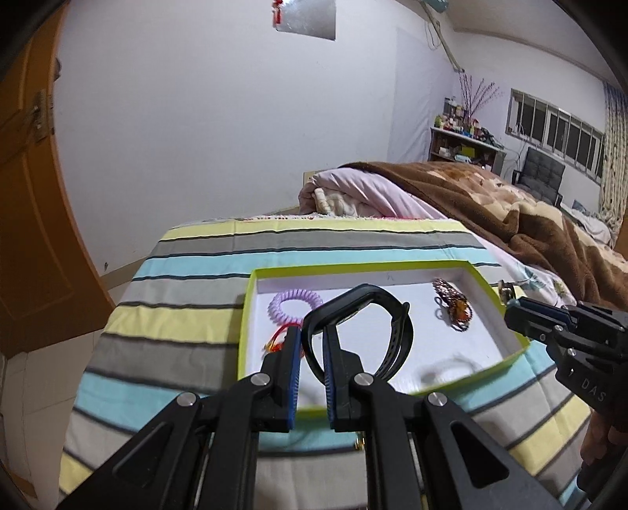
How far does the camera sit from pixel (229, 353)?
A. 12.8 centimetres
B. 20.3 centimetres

B.

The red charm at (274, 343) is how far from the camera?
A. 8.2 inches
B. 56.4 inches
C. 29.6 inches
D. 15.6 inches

A.

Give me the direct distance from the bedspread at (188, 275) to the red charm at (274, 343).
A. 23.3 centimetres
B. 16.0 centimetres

B.

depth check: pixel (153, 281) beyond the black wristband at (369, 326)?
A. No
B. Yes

B.

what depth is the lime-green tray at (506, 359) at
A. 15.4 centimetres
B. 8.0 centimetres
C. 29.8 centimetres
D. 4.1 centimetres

A.

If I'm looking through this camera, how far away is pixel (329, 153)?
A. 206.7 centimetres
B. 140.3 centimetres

B.

